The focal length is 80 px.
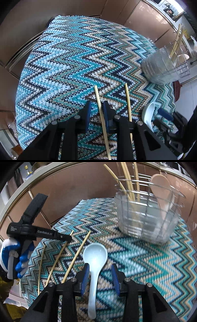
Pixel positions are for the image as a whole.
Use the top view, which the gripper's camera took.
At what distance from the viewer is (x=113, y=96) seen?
0.459 ft

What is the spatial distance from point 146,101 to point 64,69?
0.201 metres

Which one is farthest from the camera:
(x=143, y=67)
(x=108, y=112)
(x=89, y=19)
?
(x=89, y=19)

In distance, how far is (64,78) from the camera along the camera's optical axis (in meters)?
0.124

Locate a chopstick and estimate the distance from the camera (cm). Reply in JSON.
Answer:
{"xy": [98, 98], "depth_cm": 12.9}

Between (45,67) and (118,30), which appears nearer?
(45,67)

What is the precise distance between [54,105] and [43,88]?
35mm

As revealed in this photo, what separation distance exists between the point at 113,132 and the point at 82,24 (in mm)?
272

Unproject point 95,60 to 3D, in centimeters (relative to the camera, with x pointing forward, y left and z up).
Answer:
(15.2, 0.4, 4.6)

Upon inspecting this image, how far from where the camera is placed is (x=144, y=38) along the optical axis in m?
0.269

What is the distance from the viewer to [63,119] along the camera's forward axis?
0.104m

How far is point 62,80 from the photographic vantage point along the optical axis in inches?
4.83

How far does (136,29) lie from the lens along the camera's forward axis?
2.242 feet

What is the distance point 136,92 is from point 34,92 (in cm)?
21.2

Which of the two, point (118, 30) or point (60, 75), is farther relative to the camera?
point (118, 30)

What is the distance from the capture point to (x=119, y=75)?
0.517ft

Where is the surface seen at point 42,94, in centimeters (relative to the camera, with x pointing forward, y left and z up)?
(10.4, 9.4, -1.9)

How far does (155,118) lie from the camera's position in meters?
0.155
